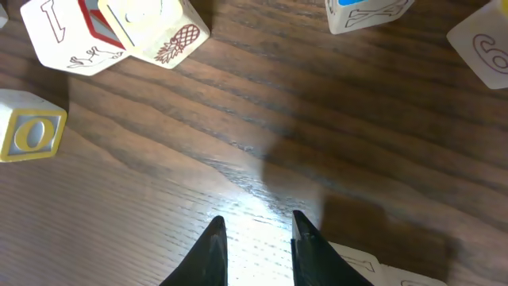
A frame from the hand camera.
Tell me the end-effector-frame translation to the cube located at (78, 47). Answer: Left by 3.0 inches; up by 2.4 inches; forward by 1.9 inches
sideways + vertical offset from gripper axis to the plain wooden block located at (477, 36) Answer: Right by 3.2 inches; up by 2.6 inches
Robot, how far forward along the tool axis is the plain wooden block located at (477, 36) from your fingertips? Answer: 1.2 inches
